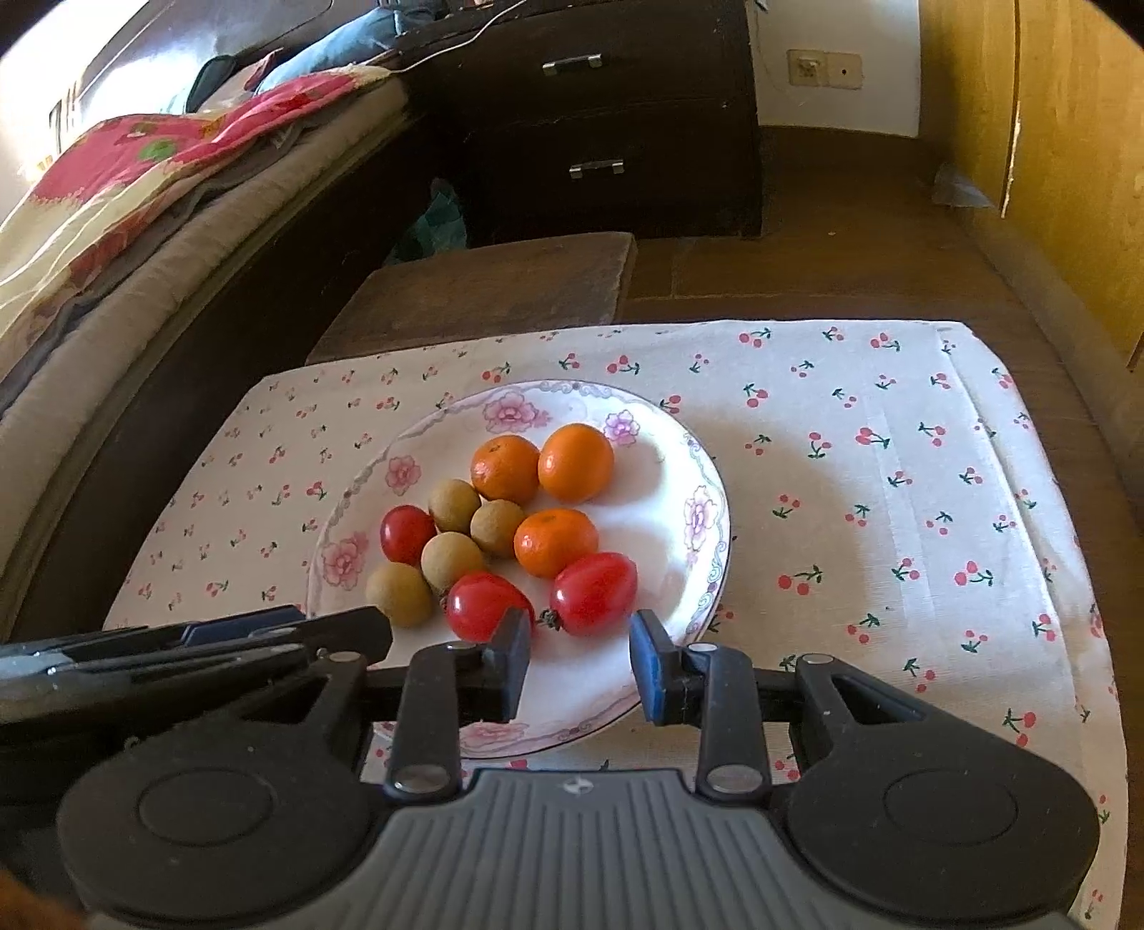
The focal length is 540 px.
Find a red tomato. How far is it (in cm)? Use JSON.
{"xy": [478, 599], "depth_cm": 19.6}
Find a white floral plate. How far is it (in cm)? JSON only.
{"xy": [661, 511], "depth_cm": 22.6}
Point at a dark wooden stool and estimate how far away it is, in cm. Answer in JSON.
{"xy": [558, 282], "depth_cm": 39.1}
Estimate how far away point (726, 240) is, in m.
0.823
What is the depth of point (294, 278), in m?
0.505
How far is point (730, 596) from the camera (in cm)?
20.8
